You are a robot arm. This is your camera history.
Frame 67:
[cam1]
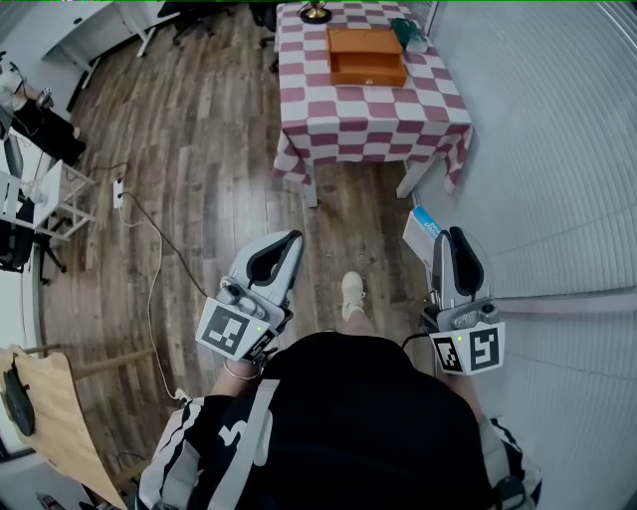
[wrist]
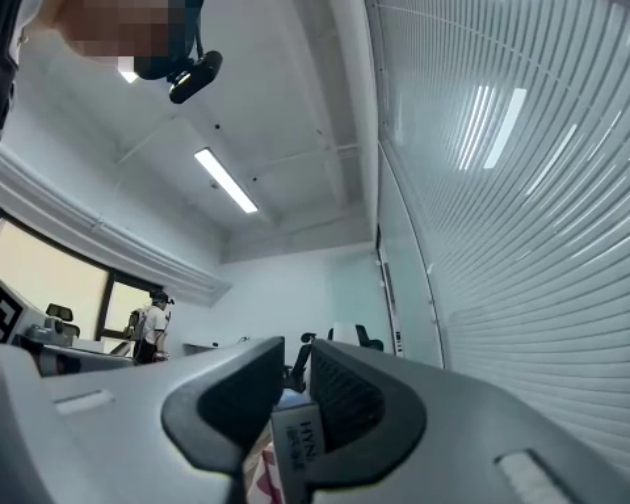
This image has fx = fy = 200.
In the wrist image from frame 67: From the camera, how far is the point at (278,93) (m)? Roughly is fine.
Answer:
around 1.9 m
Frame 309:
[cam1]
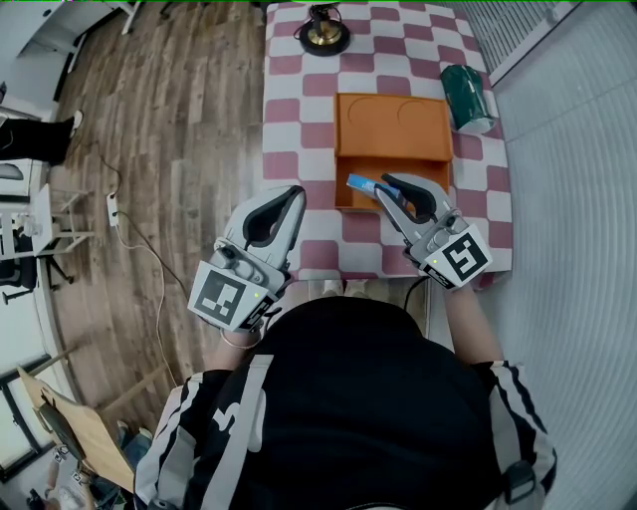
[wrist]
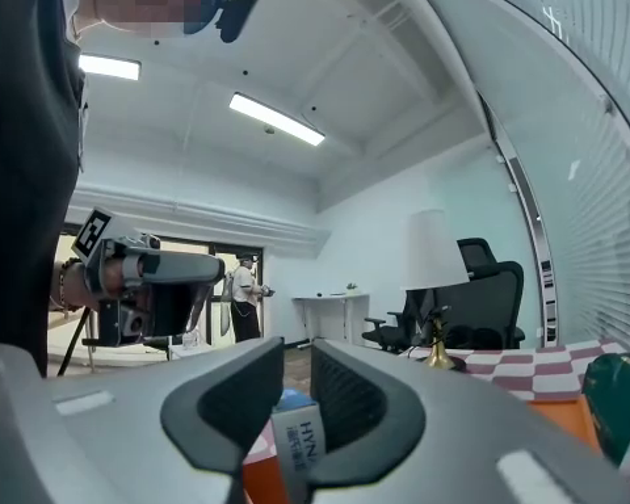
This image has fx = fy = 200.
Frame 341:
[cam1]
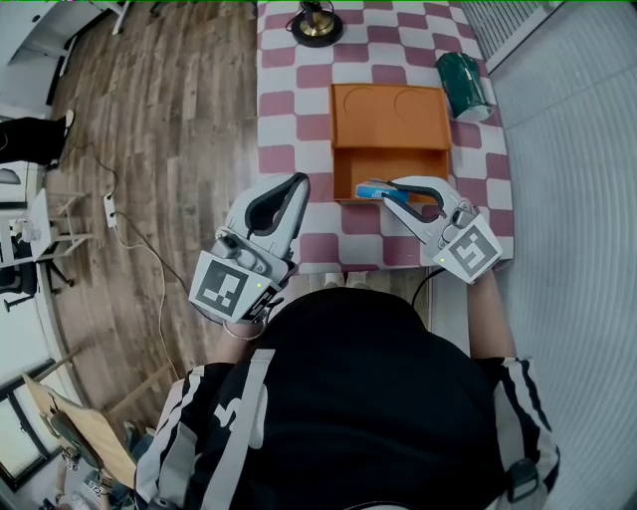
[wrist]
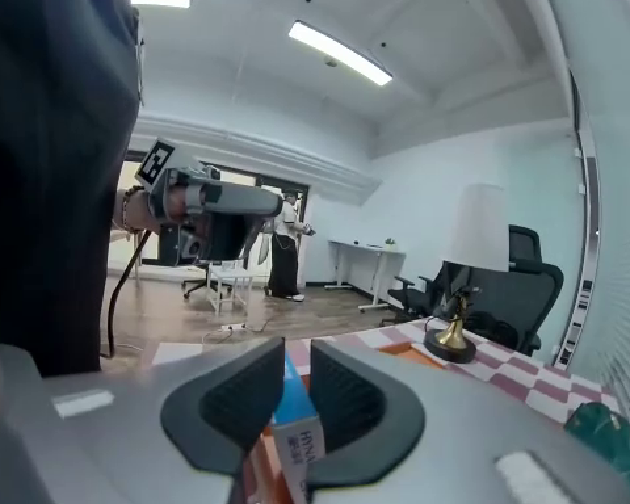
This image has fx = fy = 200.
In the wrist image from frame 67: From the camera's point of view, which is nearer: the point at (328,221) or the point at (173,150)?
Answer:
the point at (173,150)
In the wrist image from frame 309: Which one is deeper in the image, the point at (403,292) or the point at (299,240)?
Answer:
the point at (299,240)
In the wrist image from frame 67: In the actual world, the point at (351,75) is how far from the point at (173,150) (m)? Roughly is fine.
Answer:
around 2.5 m
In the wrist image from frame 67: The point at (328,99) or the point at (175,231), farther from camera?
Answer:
the point at (175,231)
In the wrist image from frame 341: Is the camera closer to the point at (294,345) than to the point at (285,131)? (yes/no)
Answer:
yes
